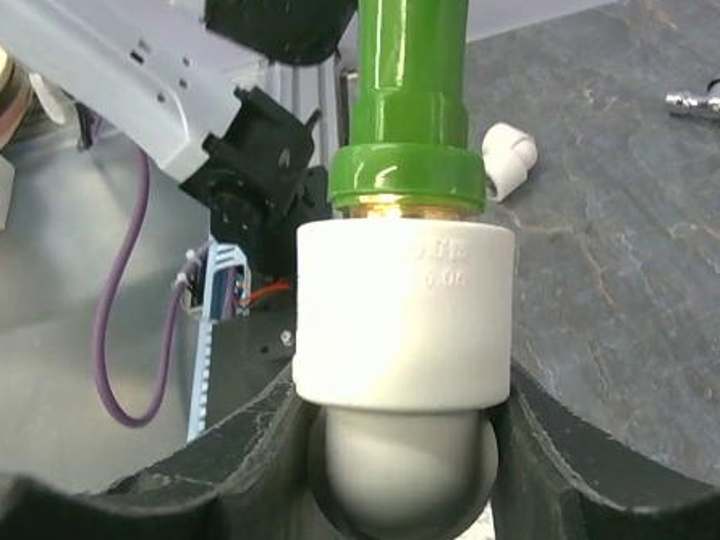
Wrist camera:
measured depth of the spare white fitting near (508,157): 49.7 centimetres
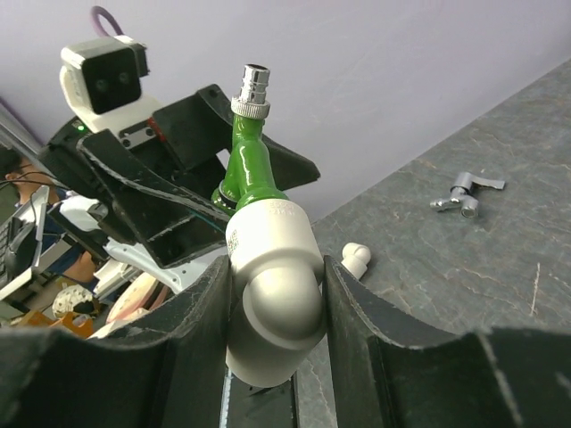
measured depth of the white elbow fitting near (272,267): 12.8 centimetres
